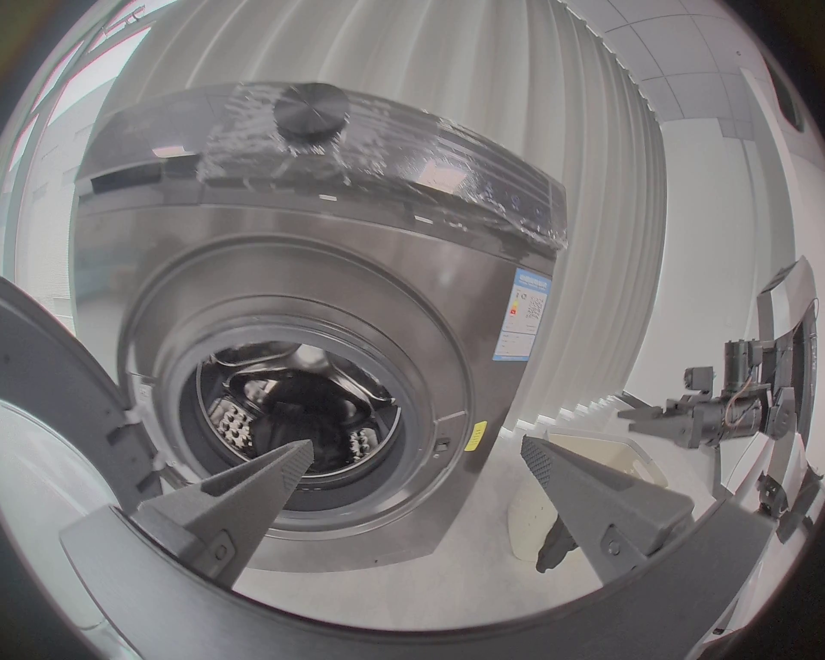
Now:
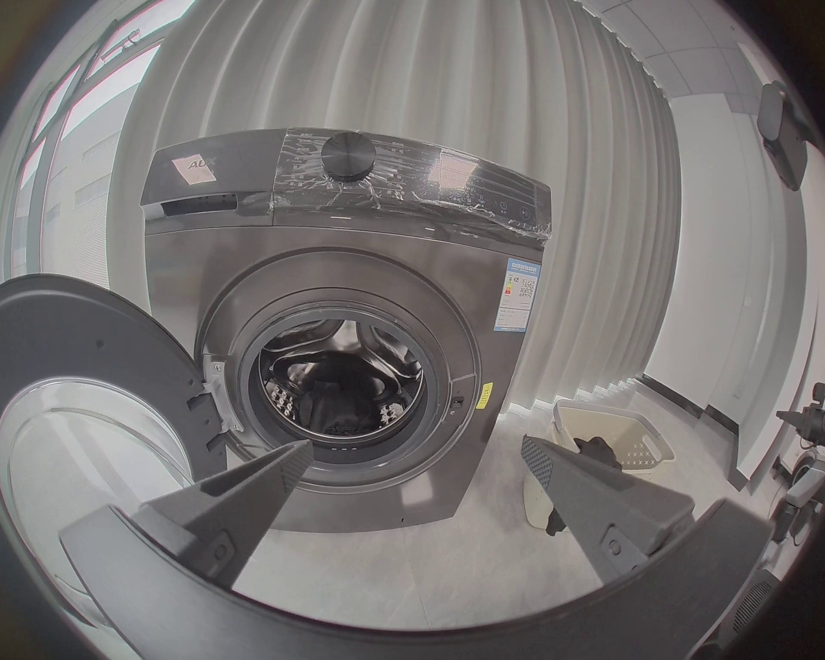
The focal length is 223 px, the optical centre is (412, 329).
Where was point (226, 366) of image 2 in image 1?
[153, 390]
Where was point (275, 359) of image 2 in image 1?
[231, 373]
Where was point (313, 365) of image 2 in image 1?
[275, 383]
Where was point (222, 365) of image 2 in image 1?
[148, 389]
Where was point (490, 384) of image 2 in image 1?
[483, 423]
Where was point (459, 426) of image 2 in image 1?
[443, 470]
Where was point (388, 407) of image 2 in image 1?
[359, 434]
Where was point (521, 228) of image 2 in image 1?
[535, 231]
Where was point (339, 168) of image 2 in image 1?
[295, 123]
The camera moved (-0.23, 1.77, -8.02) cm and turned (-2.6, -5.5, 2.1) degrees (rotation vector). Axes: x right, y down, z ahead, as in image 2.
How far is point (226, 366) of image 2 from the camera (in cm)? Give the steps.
Same point in image 1: (153, 390)
Lens distortion: too large to triangulate
Depth ≈ 26.1 cm
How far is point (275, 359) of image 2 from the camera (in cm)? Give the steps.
Same point in image 1: (231, 373)
Lens distortion: too large to triangulate
Depth ≈ 57.1 cm
